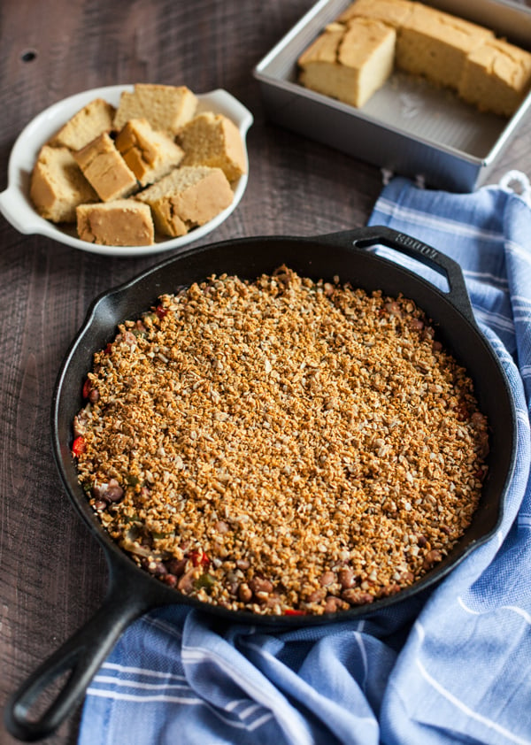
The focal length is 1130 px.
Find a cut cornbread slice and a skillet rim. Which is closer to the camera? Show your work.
Cut cornbread slice: pixel (188, 198), depth ≈ 89.9 cm
Skillet rim: pixel (242, 616), depth ≈ 70.2 cm
Compare the depths: 70.2 < 89.9
Closer to the camera: skillet rim
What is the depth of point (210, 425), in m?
0.804
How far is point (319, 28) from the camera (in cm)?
104.3
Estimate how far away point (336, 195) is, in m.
0.998
